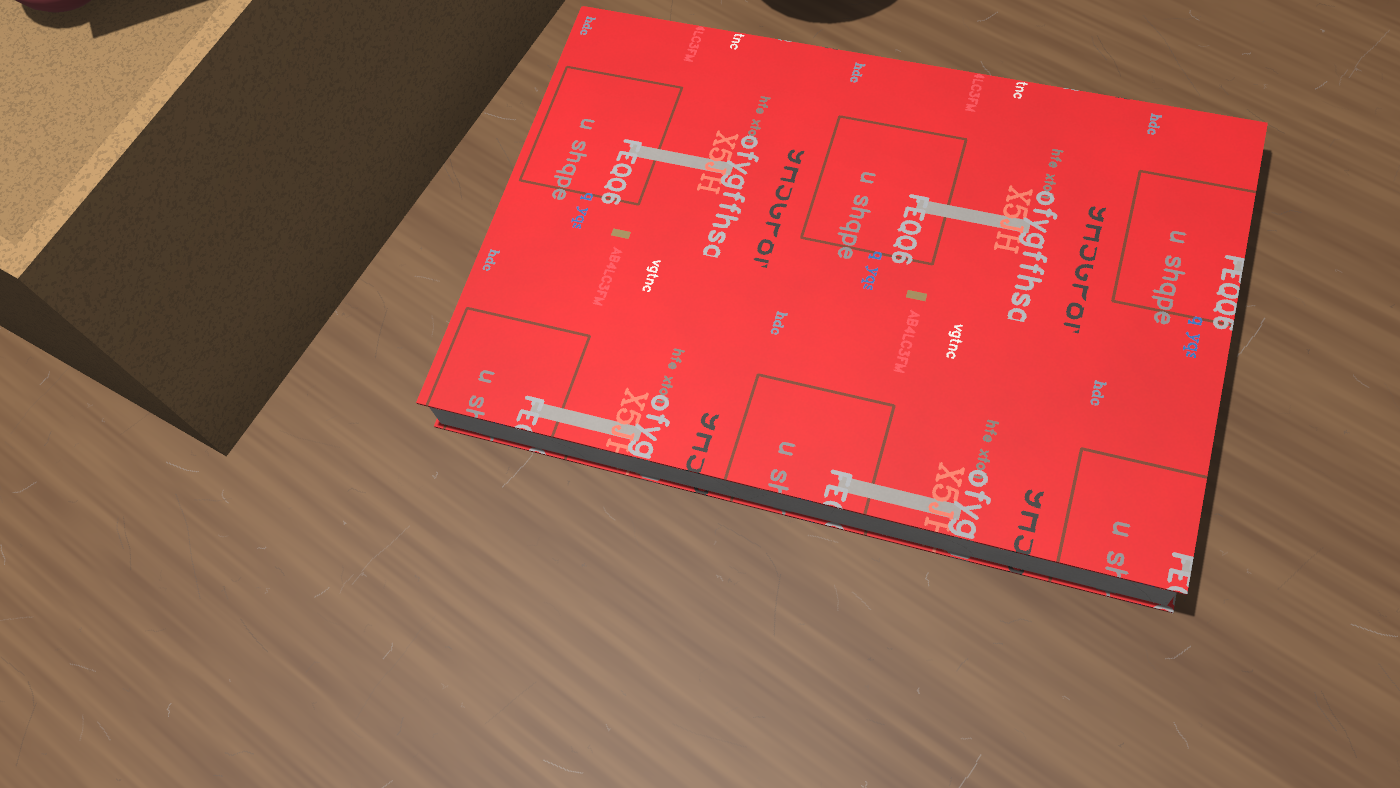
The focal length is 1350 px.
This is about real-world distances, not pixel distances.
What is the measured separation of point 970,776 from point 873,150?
0.198m

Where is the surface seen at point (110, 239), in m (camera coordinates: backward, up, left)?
(-0.357, 0.041, 0.156)

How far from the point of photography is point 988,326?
16.11 inches

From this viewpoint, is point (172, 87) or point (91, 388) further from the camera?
point (91, 388)

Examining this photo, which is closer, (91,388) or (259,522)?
(259,522)

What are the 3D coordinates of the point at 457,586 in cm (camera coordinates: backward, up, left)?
(-41.6, -5.9, 7.5)

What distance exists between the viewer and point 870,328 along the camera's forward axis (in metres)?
0.414

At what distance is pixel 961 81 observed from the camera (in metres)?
0.447

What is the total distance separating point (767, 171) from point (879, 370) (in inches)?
3.19

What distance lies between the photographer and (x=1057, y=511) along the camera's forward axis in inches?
15.07

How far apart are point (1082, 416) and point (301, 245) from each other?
0.248m

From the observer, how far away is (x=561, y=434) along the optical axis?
41.1 centimetres

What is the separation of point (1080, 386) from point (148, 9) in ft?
1.253

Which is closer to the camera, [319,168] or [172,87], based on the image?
[172,87]

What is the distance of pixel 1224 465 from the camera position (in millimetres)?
403

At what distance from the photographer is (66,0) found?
510mm

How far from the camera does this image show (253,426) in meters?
0.447

